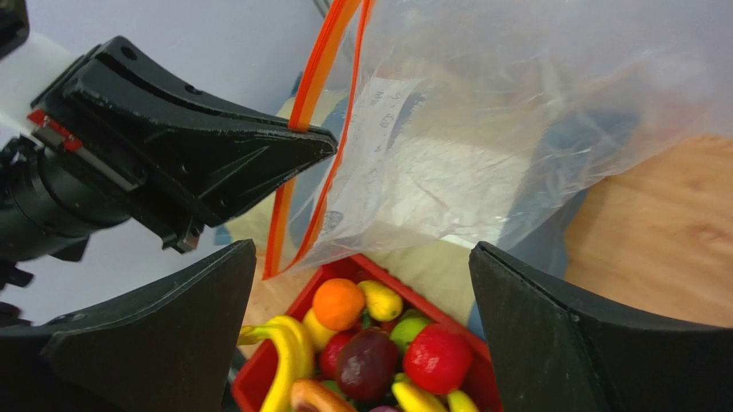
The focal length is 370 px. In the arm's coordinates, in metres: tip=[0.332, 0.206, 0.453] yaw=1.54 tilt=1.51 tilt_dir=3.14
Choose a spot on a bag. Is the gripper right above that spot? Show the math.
Bag: pixel (454, 173)
Where the gripper would land: (513, 396)
Gap right in the picture ≈ 0.002 m
Gap up in the picture ≈ 0.250 m
Picture right, in the arm's axes = (cos(yaw), sin(yaw)) = (cos(1.54), sin(1.54)) = (0.031, 1.000)
Picture up, in the arm's axes = (-sin(yaw), cos(yaw)) = (-1.000, 0.031)
Move = gap right × picture right + gap up × picture up = 0.002 × (0.031, 1.000) + 0.250 × (-1.000, 0.031) = (-0.250, 0.010) m
Goal = tip + move = (0.332, 0.206) + (-0.250, 0.010) = (0.082, 0.216) m
Length of the move = √((-0.250)² + 0.010²) = 0.250 m
Lined up (within 0.02 m)? 0.250 ≥ 0.02, so no
